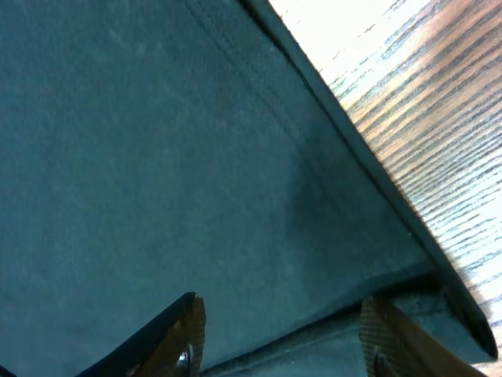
viewer distance to the black cloth at (166, 173) (centimetres): 16.7
the black cloth at (166, 173) vertical misalignment, end effector frame (centimetres; positive means up): 0.8
sideways alignment to the black cloth at (166, 173) (centimetres; use signs: + is right): -5.7
